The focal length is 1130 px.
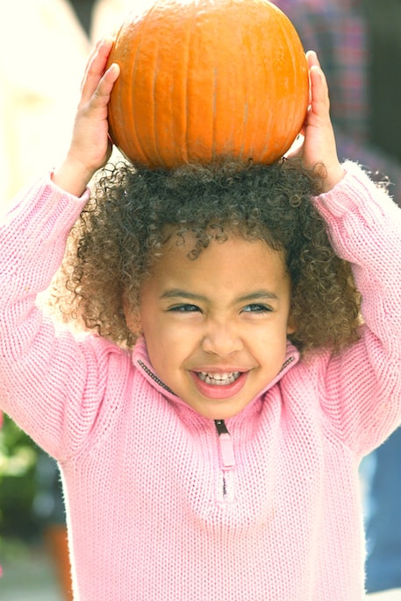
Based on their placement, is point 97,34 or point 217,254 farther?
point 97,34

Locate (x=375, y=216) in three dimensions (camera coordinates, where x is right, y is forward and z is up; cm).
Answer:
(34, 221, 16)

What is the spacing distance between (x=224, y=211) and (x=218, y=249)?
0.27ft

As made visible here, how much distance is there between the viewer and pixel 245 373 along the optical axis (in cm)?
226

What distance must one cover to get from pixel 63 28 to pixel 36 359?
2347 mm

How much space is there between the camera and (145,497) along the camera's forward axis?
2.26m

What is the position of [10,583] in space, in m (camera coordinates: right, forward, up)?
(-0.90, 5.34, -1.34)

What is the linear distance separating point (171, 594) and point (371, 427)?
53 centimetres

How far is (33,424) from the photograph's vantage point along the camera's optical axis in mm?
2269

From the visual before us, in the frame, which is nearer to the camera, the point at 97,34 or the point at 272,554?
the point at 272,554

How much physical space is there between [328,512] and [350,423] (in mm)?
200

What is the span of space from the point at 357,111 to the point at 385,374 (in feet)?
6.61

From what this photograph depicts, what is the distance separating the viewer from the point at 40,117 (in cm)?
416

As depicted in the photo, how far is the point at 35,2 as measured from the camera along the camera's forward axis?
4.31m

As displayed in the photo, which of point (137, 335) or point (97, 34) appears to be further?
point (97, 34)

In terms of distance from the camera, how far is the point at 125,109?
2161mm

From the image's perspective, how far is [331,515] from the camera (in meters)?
2.38

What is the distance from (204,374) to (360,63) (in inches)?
85.4

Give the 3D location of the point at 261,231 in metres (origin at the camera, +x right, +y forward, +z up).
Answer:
(0.12, 2.19, 0.13)

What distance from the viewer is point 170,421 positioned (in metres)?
2.29

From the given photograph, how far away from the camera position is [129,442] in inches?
89.9
